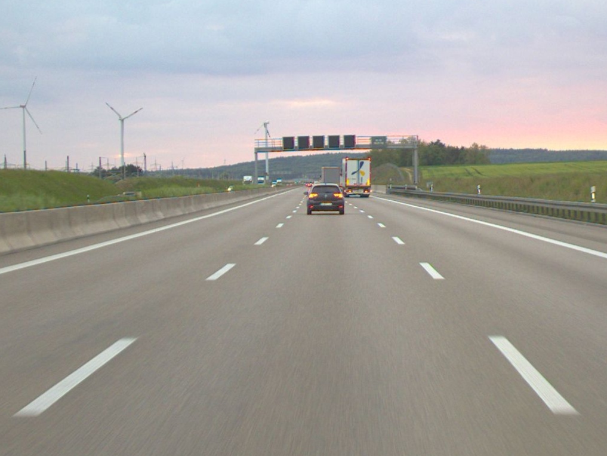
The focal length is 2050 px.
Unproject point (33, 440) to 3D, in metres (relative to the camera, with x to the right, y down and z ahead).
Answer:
(-1.57, 1.22, 11.98)

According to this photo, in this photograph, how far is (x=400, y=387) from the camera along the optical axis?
14973 mm

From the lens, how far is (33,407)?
13580 millimetres

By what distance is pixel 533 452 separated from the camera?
37.7 ft

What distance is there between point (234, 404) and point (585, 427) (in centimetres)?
250

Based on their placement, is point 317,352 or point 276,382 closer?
point 276,382

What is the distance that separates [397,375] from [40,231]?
29.3 meters

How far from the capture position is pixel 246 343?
1892 centimetres

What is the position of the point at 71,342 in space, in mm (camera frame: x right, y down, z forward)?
(-2115, 1035, 18729)

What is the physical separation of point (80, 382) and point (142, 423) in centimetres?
261

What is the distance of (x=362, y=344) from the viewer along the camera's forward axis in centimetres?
1885

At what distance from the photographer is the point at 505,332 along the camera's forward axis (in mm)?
20074

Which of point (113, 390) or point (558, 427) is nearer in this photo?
point (558, 427)

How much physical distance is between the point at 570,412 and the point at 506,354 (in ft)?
14.3

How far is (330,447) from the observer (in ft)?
38.4

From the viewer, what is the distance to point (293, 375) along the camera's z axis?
627 inches

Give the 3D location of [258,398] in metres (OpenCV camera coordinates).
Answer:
(-0.32, 1.18, 14.25)

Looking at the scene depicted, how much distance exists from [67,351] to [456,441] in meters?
6.83

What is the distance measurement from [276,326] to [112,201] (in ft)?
132

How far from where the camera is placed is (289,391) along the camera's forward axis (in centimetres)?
1472

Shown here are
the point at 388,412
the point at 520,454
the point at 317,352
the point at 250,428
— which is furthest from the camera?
the point at 317,352

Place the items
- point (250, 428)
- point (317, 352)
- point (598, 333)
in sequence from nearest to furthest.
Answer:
point (250, 428) < point (317, 352) < point (598, 333)

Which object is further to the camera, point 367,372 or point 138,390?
point 367,372
